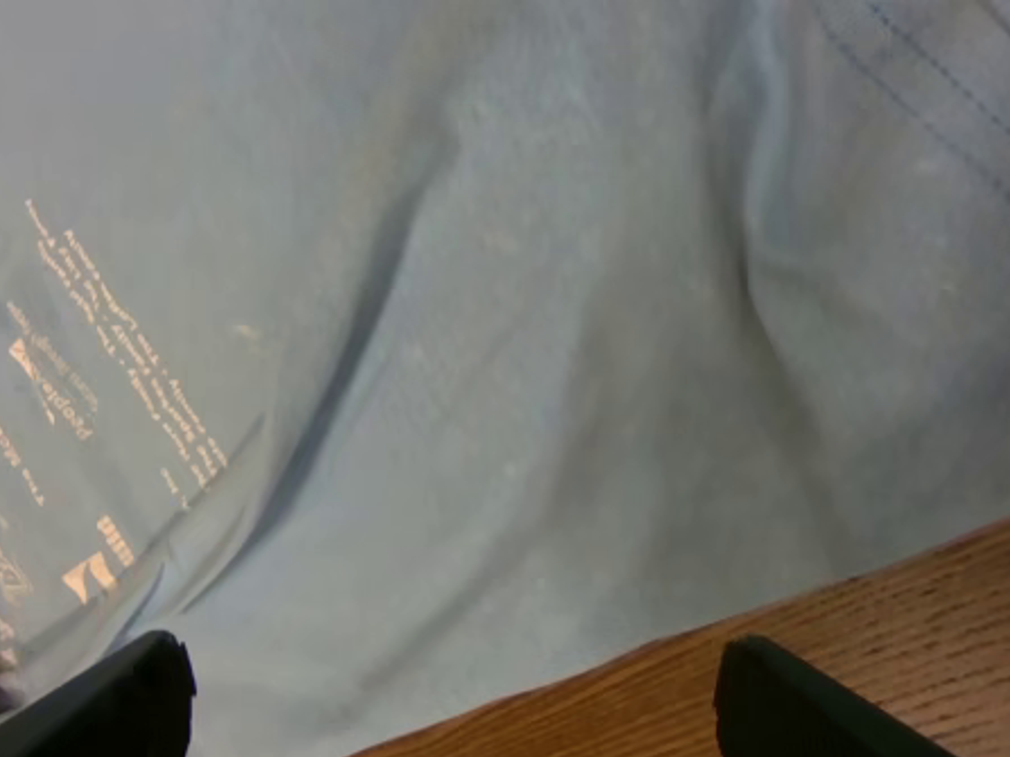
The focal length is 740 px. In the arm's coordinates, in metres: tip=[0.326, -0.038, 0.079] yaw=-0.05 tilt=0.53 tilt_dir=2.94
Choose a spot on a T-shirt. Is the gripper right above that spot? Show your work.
T-shirt: at (527, 297)
Where the gripper would land: (650, 439)
Error right in the picture ≈ -0.033 m
Error up in the picture ≈ 0.029 m
Picture right, in the arm's axes = (cos(yaw), sin(yaw)) = (cos(-0.05), sin(-0.05)) = (0.999, -0.050)
Picture up, in the arm's axes = (-sin(yaw), cos(yaw)) = (0.050, 0.999)
Move = error right × picture right + error up × picture up = -0.033 × (0.999, -0.050) + 0.029 × (0.050, 0.999) = (-0.032, 0.031) m
New position = tip + move = (0.326, -0.038) + (-0.032, 0.031) = (0.294, -0.007) m
Distance to move = √((-0.032)² + 0.031²) = 0.045 m
Lined up (within 0.02 m)? 0.045 ≥ 0.02, so no
